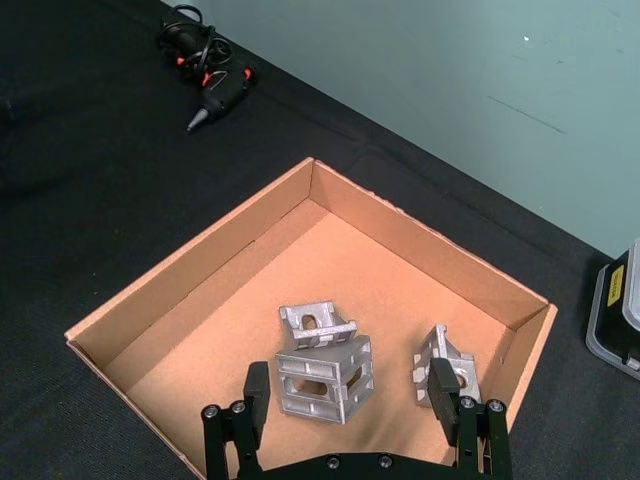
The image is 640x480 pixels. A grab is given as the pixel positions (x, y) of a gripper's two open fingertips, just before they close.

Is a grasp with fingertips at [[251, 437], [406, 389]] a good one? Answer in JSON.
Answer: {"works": false, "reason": "slips"}

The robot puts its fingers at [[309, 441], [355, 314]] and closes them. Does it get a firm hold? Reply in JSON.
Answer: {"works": true}

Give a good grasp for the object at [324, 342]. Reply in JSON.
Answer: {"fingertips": [[269, 386], [374, 337]]}

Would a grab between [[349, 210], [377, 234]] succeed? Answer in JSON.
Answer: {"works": false, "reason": "too_narrow"}

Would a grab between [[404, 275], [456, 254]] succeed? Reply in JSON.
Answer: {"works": true}

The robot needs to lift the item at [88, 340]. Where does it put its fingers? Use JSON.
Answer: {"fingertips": [[450, 386], [530, 448]]}

